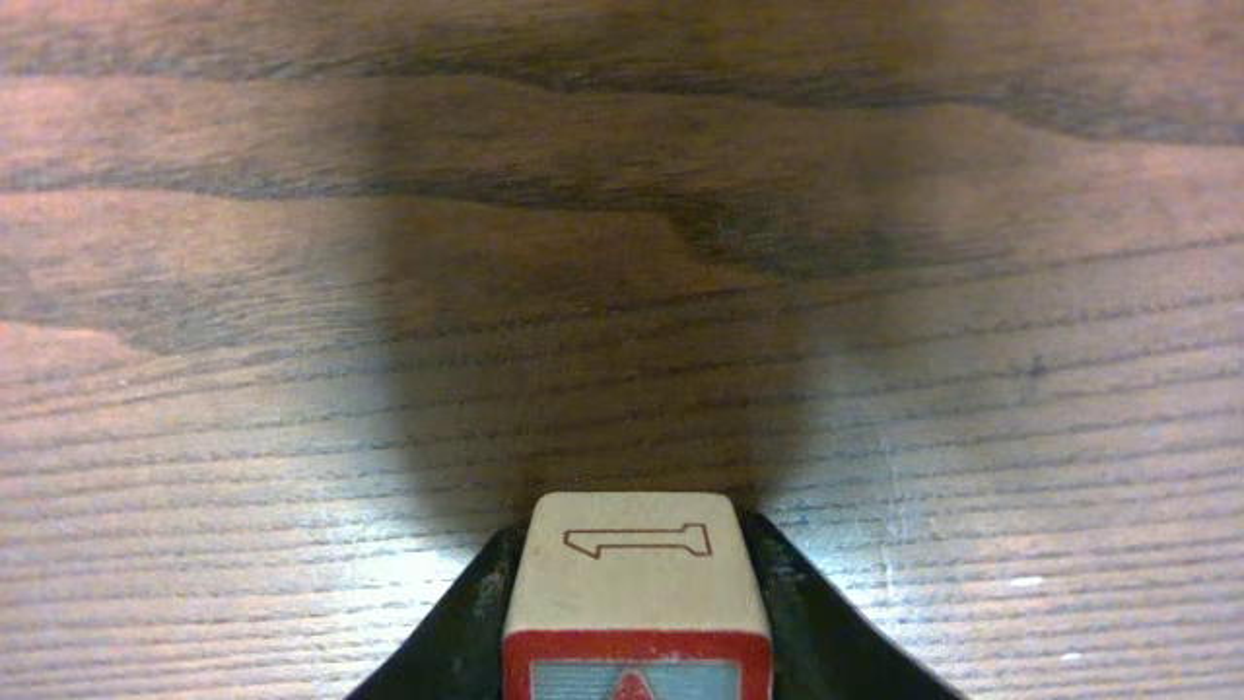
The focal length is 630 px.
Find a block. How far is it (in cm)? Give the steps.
Location: (636, 623)
Opposite edges: (512, 595), (759, 595)
Size in the image = 759 - 512 = 247 px
Physical size ≈ 3.0 cm
Distance = focal length * physical size / size in the image = 630 * 3.0 / 247 = 7.7 cm
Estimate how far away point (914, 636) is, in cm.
10.2
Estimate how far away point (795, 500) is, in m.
0.10
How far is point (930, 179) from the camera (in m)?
0.08
